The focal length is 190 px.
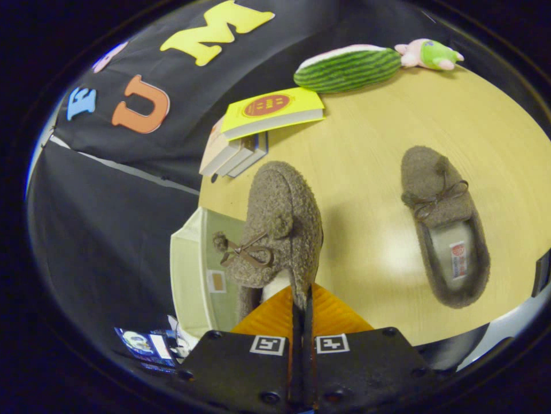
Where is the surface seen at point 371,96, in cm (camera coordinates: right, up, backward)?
(22.2, 31.3, -32.6)

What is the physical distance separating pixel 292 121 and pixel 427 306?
1.649 feet

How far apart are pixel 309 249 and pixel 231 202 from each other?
0.468 meters

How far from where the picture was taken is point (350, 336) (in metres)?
0.056

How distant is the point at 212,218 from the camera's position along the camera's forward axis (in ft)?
1.022

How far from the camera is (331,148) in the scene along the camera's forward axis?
1.203 ft

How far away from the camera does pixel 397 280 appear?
0.634ft

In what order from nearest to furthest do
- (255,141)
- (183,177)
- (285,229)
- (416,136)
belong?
(285,229) → (416,136) → (255,141) → (183,177)

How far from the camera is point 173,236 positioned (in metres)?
0.414

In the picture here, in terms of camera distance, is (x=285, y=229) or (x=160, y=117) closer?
(x=285, y=229)

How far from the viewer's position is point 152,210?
2.880ft

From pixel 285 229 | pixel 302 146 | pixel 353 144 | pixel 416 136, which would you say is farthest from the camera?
pixel 302 146

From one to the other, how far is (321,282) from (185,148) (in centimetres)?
89.2

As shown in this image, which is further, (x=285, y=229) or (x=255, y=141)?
(x=255, y=141)

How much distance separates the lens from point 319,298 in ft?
0.352

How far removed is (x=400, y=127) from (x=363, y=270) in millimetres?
308

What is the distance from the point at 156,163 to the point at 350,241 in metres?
1.036

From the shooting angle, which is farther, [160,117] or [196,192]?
[196,192]

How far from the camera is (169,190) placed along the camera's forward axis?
3.194ft

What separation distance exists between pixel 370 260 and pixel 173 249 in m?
0.431

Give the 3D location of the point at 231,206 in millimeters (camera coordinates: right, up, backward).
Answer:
(-135, 3, -555)

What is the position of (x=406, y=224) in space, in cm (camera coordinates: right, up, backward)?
(18.6, -2.9, -21.6)

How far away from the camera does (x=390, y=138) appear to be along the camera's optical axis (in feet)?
0.900
